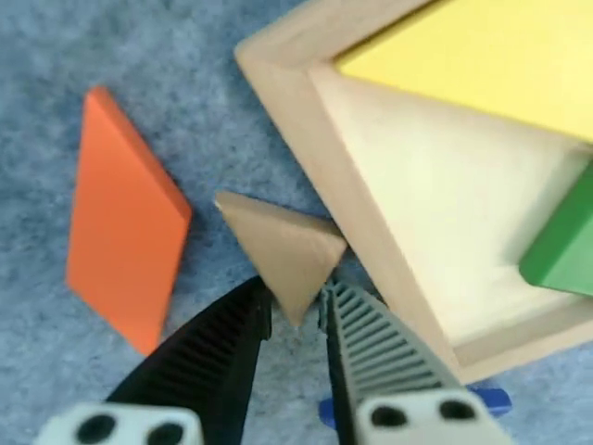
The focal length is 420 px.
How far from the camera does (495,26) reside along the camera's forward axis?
0.075 metres

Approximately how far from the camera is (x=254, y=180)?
0.100m

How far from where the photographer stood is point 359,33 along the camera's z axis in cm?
7.5

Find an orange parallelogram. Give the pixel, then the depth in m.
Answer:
(121,218), 0.095 m

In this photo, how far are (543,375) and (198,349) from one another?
120 mm

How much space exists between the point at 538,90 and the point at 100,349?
13.2 centimetres

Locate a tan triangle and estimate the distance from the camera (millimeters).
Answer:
[282, 248], 104 millimeters

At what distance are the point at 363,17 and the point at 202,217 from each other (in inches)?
2.30

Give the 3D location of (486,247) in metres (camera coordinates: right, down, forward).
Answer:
(0.050, 0.006, 0.110)

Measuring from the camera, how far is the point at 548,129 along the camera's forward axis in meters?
0.086

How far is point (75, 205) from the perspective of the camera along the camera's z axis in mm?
94

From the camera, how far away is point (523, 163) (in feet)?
0.320

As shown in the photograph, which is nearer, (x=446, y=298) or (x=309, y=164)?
(x=309, y=164)

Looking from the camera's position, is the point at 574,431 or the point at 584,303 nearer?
the point at 584,303

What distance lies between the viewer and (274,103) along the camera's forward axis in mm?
82

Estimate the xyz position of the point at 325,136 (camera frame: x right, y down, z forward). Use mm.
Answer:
(6, -18, 86)

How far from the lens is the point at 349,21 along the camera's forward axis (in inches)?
2.91

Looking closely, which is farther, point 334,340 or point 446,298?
point 446,298
